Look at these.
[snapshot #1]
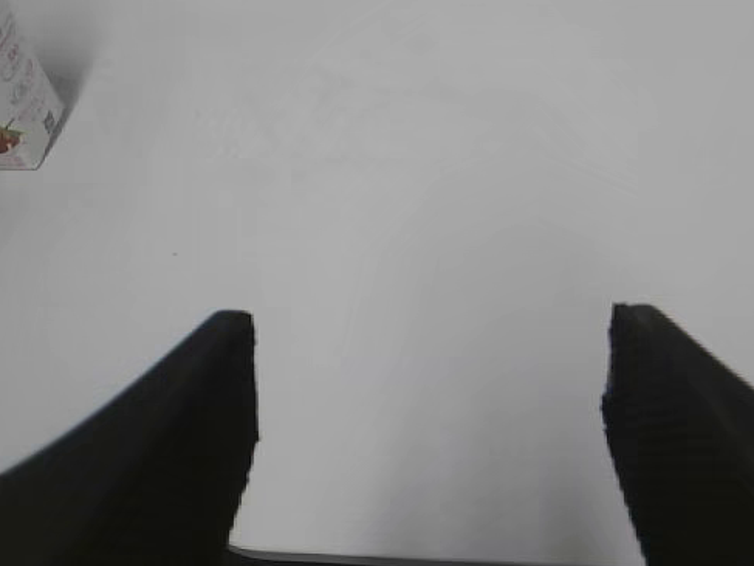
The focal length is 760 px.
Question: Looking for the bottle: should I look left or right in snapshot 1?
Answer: left

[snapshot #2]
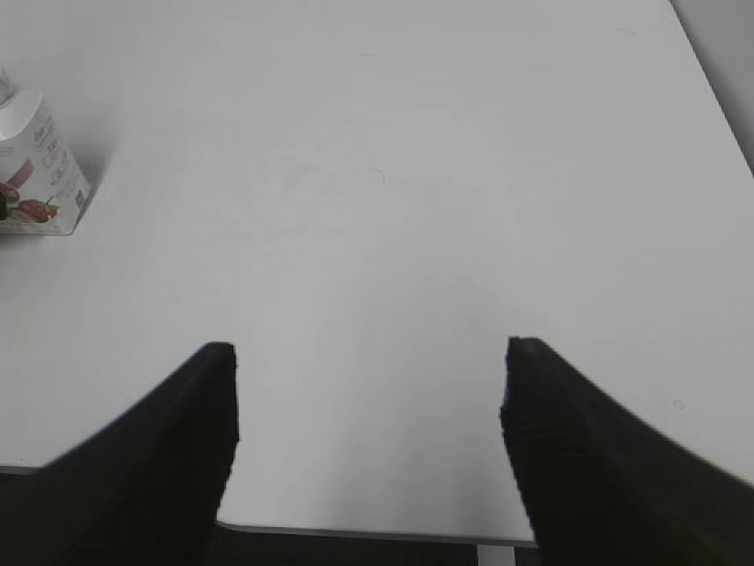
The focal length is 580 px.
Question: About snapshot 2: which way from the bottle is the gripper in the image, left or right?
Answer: right

